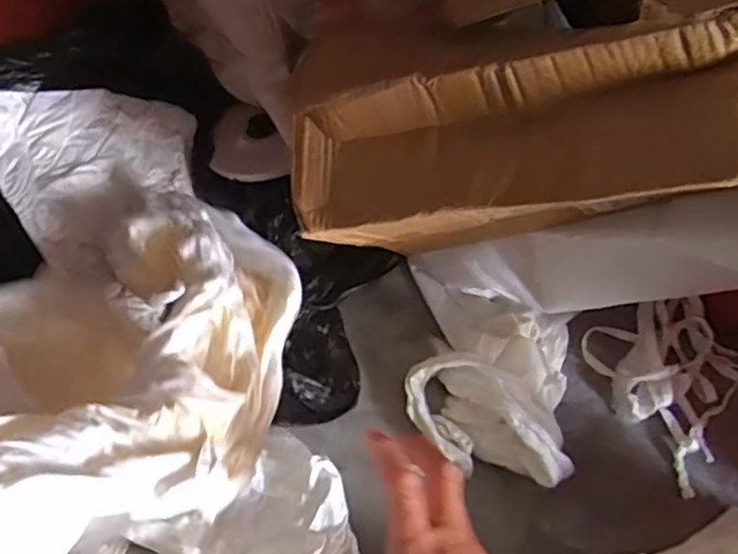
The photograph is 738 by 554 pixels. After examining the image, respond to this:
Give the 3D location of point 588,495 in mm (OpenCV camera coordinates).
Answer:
(217, 217, 658)

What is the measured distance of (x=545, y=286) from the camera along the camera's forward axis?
0.682 m

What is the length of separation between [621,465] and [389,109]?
43.9 cm

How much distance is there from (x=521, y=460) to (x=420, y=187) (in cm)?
30.0

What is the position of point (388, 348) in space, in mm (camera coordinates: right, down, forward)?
(20, 78, 707)

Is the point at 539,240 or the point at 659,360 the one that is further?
the point at 659,360

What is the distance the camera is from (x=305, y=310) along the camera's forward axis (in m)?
0.724

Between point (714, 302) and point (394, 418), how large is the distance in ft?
1.224

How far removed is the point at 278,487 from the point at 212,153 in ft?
1.318

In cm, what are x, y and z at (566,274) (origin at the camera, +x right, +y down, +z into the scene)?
(19.5, -0.2, 65.3)

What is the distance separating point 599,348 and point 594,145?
40.2 cm

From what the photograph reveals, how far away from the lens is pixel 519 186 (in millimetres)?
422

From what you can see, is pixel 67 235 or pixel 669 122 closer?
pixel 669 122

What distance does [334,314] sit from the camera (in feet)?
2.376

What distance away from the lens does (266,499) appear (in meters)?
0.612

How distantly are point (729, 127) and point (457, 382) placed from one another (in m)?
0.388

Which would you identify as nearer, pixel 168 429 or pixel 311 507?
pixel 168 429

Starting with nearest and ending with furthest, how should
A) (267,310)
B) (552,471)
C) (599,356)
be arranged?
(267,310) → (552,471) → (599,356)

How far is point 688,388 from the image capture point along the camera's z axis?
71.7 centimetres

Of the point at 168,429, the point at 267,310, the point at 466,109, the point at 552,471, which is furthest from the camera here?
the point at 552,471

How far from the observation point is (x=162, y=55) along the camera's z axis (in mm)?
820

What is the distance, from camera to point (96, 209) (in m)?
0.662

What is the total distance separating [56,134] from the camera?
0.691 meters
